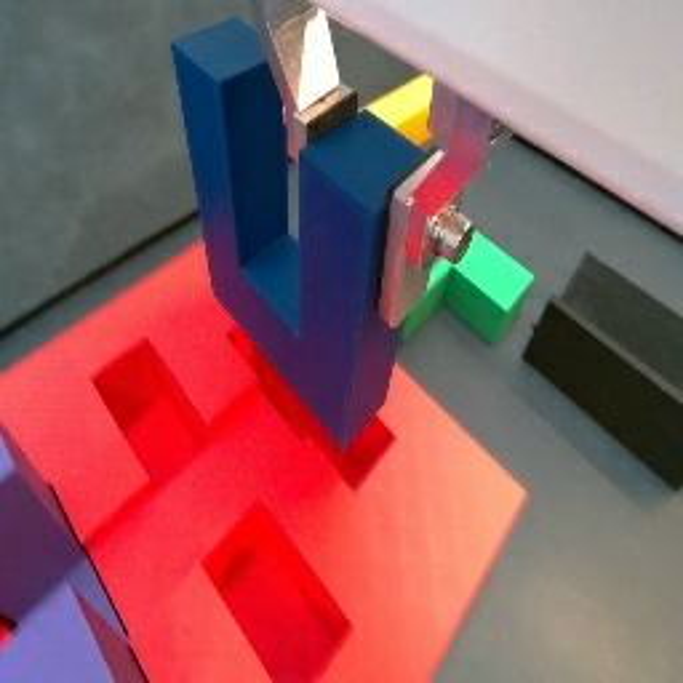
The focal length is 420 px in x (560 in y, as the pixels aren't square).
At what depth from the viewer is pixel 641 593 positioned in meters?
0.24

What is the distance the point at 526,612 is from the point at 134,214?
35.9cm

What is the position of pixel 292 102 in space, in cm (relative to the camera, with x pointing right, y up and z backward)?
(-1.3, 5.5, -12.7)

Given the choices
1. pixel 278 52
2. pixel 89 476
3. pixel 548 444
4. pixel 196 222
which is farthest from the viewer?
pixel 196 222

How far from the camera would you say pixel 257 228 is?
0.19 metres

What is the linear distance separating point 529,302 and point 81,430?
34.1 cm

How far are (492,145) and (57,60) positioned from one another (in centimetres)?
35.7

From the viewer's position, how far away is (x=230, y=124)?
155 millimetres

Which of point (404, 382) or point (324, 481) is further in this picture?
point (404, 382)

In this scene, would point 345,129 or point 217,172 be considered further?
point 217,172

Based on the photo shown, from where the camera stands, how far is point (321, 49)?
128mm

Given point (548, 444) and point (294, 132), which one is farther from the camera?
point (548, 444)

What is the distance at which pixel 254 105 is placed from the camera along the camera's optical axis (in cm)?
16.0

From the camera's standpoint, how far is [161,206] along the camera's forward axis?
0.36 meters

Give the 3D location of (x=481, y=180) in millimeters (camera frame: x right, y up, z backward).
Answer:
(162, 135, -454)

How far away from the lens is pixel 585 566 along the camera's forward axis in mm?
249

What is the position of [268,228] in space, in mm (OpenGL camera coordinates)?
(-31, 41, -197)

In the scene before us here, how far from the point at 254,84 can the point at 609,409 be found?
0.28 m

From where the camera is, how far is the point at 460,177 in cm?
10.0

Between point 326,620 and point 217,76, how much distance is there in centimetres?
18.6

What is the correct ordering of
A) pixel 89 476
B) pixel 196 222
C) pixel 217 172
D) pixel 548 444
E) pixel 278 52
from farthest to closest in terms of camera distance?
pixel 196 222 → pixel 548 444 → pixel 89 476 → pixel 217 172 → pixel 278 52

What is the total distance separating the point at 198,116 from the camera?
0.16 m

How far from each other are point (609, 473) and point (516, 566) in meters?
0.09
